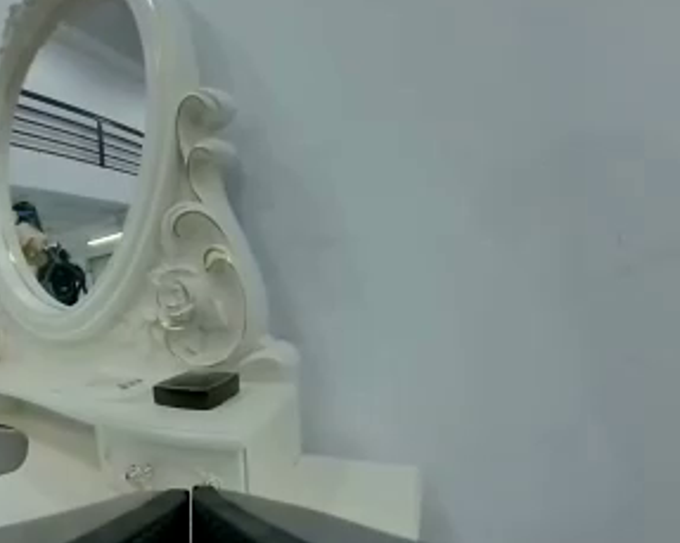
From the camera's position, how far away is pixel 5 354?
1.500ft

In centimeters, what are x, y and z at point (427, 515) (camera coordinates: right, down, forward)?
(11.7, 26.4, 37.3)

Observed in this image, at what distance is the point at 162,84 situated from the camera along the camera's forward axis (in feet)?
1.185

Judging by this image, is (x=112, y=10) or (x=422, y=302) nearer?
(x=422, y=302)

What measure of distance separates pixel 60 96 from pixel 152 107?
0.342 metres

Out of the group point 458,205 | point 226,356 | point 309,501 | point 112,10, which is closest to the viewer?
point 309,501

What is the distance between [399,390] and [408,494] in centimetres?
10.7

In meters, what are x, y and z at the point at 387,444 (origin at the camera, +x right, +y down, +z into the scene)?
(0.061, 0.185, 0.385)

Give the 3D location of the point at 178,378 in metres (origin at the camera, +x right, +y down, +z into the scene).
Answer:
(-0.148, 0.102, 0.306)

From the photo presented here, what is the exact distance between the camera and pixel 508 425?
1.206ft

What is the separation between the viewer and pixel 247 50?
42.1 cm

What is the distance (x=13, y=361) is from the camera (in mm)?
451

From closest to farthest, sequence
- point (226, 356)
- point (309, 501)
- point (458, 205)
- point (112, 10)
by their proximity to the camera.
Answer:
point (309, 501) < point (226, 356) < point (458, 205) < point (112, 10)

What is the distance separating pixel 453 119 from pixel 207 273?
0.998 ft

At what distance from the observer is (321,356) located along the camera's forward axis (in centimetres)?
40.1

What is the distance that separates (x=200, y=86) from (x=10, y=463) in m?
0.476

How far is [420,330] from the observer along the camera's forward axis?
38.5 cm

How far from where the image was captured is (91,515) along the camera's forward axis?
0.062m

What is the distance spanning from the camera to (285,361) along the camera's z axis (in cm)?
35.4

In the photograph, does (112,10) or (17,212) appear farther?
(17,212)

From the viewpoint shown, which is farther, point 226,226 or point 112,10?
point 112,10

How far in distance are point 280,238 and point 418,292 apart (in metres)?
0.159

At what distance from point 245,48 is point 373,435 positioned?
0.487 metres
